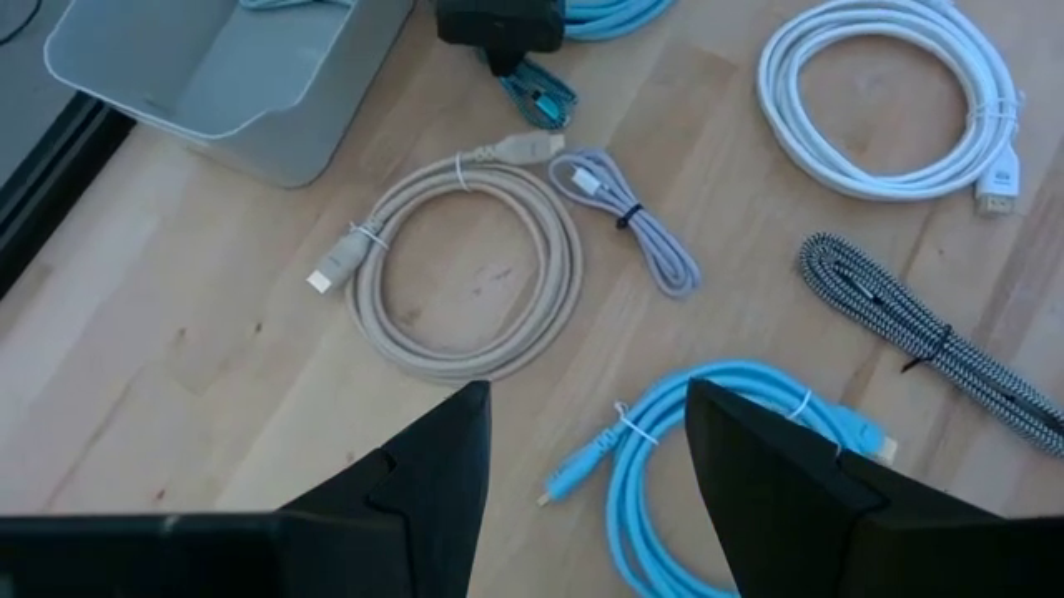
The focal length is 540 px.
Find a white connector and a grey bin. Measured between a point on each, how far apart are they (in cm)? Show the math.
White connector: at (999, 181), depth: about 30.6 cm
Grey bin: at (245, 80), depth: about 37.5 cm
Offset across the image: about 47.9 cm
Depth offset = 37.5 - 30.6 = 6.9 cm
Distance = sqrt(offset across the image^2 + depth offset^2) = sqrt(47.9^2 + 6.9^2) = 48.4 cm
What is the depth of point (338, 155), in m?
0.36
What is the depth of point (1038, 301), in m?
0.30
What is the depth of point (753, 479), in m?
0.08
